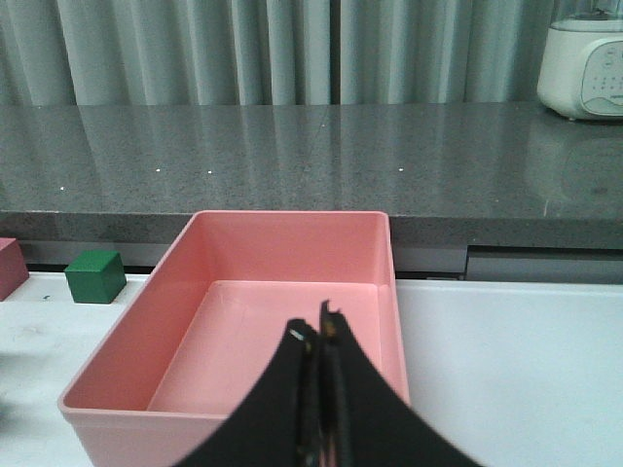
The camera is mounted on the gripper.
In this image, the depth of the spot at pixel x=48, y=343 is roughly 54.5 centimetres.
The z-distance from the camera to the spot at pixel x=178, y=280 is 52.7 centimetres.
The distance from the camera to the spot at pixel x=384, y=84 comes out to 116.5 centimetres.
Between the spot at pixel x=354, y=23 and the spot at pixel x=147, y=239, the one more in the foreground is the spot at pixel x=147, y=239.
